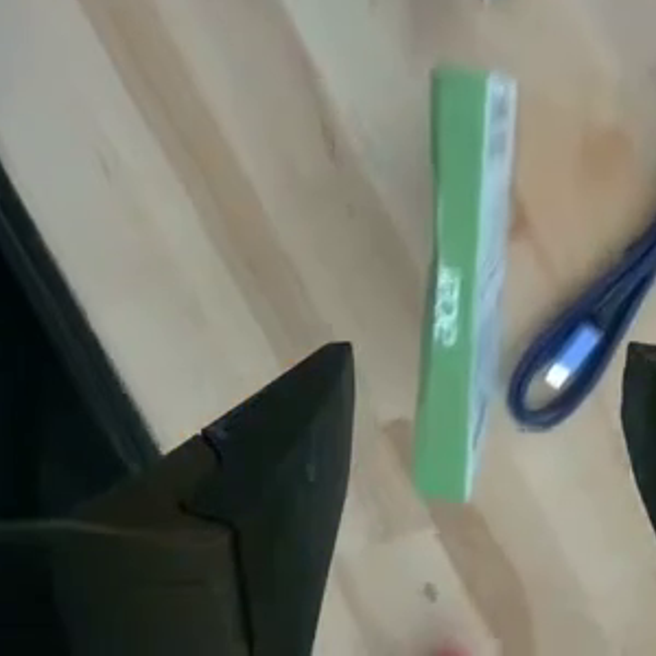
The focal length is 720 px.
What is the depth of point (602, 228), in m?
0.253
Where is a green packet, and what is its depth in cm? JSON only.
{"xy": [473, 95], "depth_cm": 17.0}
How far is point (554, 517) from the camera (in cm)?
27.7
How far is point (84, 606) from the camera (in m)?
0.036
